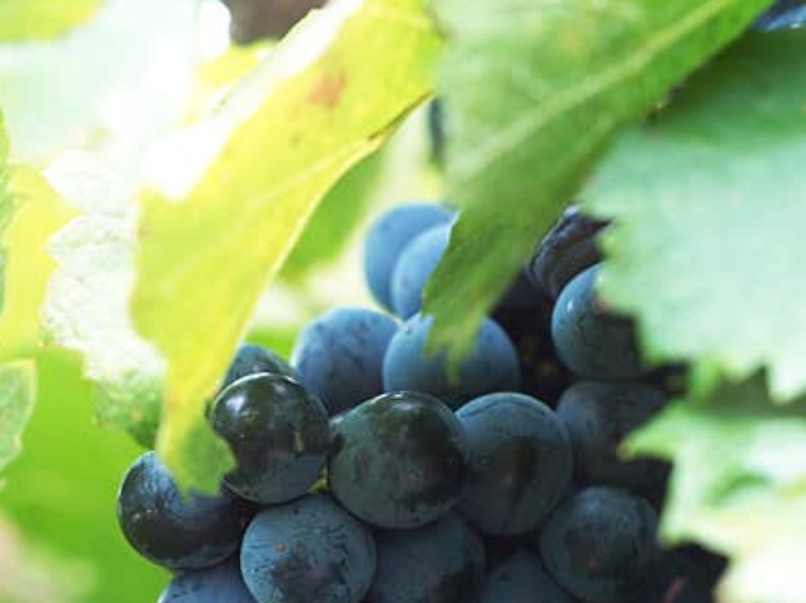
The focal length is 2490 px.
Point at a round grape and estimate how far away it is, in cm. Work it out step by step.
Pixel: (514, 464)
Endpoints: (512, 395), (514, 533)
Apparent size = sqrt((514 - 512)^2 + (533 - 395)^2) = 138 px
Actual size ≈ 1.5 cm
Distance = focal length * actual size / apparent size = 2490 * 1.5 / 138 = 27.1 cm
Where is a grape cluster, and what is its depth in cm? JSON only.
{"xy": [425, 516], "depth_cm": 26.0}
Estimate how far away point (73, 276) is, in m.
0.255
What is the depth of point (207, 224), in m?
0.220
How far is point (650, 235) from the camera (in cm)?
21.1
